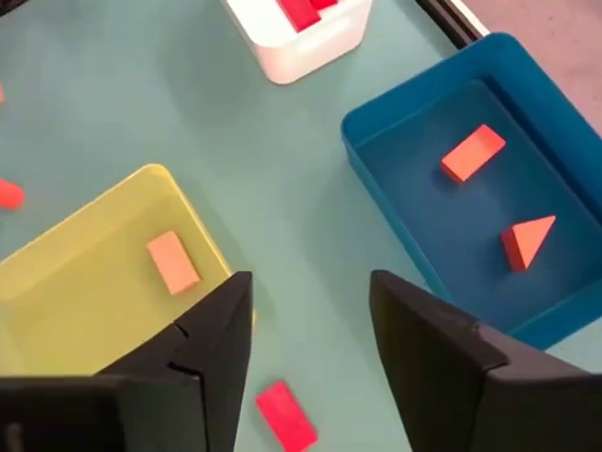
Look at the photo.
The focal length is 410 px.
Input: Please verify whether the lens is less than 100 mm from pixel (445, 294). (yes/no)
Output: No
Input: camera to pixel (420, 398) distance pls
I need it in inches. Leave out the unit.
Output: 3.2
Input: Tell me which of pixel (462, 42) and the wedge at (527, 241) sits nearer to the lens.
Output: wedge at (527, 241)
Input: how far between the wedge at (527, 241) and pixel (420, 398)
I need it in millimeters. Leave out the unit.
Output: 351
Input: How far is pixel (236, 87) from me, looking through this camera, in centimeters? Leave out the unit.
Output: 47.6
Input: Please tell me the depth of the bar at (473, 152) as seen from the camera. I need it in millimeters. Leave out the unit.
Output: 417
